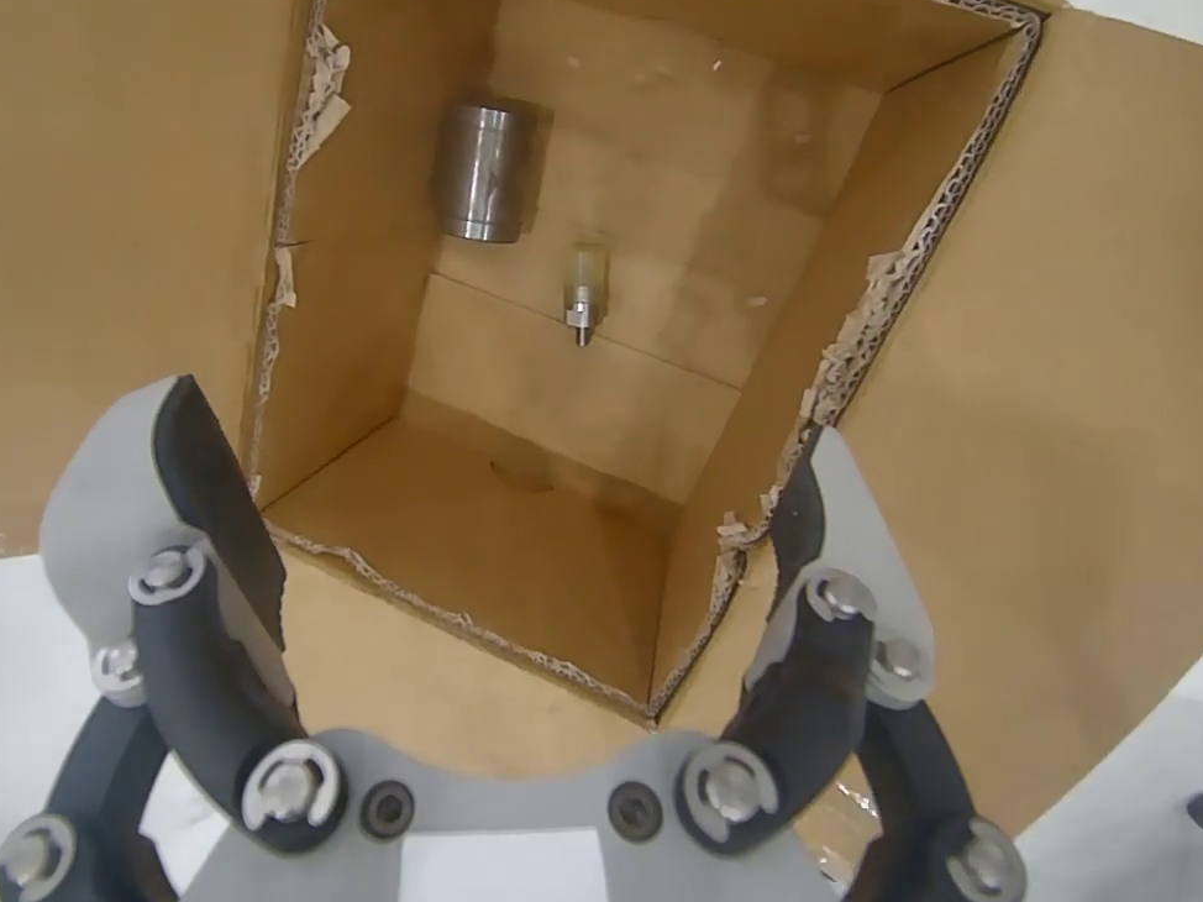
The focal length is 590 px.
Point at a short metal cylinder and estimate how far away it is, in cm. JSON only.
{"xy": [483, 169], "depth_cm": 31.9}
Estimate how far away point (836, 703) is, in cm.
7.1
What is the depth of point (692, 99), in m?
0.322
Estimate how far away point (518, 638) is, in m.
0.284
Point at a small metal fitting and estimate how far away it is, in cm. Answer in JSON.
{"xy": [582, 293], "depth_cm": 35.5}
